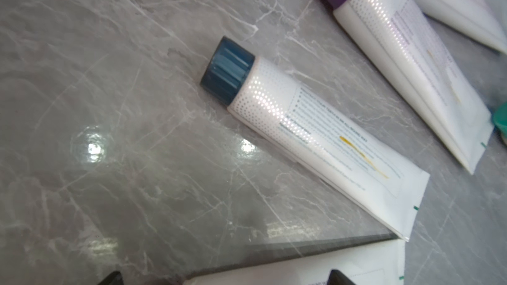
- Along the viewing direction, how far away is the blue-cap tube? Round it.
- 11 centimeters
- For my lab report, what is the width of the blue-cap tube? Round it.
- 3 centimeters
